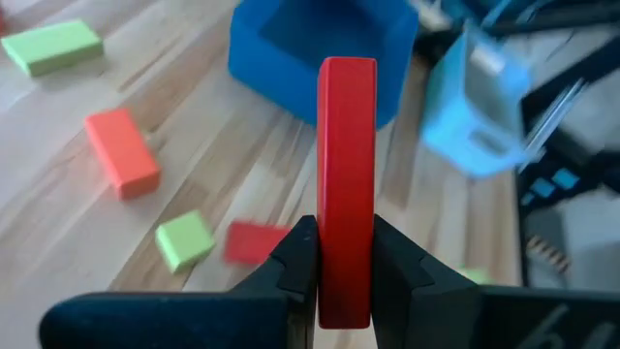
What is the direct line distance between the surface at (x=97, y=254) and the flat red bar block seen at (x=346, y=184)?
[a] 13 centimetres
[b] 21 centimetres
[b]
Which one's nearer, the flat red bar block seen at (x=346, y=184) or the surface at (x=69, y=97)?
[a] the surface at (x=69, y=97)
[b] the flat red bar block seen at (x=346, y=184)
[b]
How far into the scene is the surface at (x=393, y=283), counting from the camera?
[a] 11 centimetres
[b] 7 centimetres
[b]
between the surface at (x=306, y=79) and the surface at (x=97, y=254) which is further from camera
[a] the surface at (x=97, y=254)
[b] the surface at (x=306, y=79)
[b]
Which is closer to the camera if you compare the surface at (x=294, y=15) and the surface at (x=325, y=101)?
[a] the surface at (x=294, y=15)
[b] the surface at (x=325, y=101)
[b]
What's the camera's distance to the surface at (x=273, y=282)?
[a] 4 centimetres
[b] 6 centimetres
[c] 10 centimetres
[b]
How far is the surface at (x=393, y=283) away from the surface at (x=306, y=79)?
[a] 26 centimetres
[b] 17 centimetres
[a]
